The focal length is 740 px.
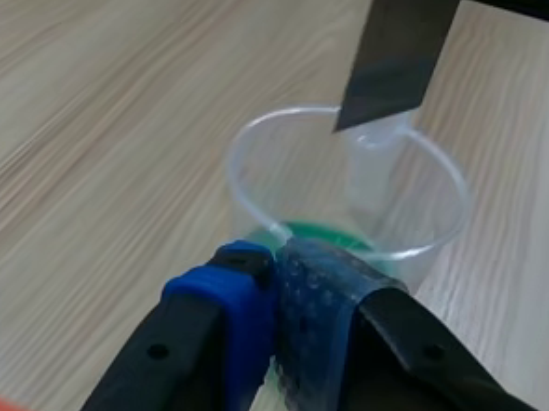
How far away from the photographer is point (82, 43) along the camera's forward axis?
0.506 m

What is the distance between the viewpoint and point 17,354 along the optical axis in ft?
0.975

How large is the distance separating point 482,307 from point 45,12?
14.67 inches

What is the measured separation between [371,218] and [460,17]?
13.93 inches

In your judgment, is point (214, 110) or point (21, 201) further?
point (214, 110)

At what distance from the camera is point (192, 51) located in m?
0.521

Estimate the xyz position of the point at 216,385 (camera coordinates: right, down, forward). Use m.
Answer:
(-0.008, 0.025, 0.101)

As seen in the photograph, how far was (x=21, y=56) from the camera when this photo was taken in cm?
48.0

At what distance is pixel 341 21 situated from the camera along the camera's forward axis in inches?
23.36

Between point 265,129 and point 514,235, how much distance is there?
0.589 feet

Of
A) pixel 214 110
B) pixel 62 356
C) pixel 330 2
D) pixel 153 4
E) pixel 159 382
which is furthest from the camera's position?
pixel 330 2

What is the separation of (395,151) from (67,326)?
16.2 centimetres

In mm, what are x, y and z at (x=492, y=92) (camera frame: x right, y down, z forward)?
(155, -81, 542)

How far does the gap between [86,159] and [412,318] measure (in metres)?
0.335

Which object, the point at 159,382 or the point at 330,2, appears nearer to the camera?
the point at 159,382

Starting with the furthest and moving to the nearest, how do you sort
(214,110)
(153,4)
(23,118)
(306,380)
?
(153,4) > (214,110) > (23,118) > (306,380)

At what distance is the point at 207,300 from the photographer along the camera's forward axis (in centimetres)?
10.2

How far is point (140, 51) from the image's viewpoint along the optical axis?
0.510m

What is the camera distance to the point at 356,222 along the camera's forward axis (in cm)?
34.7

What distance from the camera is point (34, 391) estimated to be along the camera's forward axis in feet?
0.934

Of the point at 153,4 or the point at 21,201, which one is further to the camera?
the point at 153,4

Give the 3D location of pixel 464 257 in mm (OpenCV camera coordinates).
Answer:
(99, 28, 394)

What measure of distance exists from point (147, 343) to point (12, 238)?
282 mm
